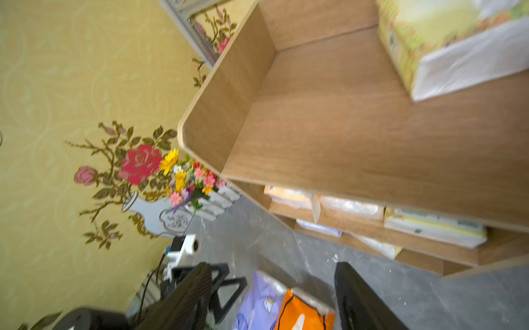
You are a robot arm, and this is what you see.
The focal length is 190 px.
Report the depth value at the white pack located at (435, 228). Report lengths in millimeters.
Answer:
216
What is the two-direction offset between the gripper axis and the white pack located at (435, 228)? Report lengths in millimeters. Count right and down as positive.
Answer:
(191, 70)
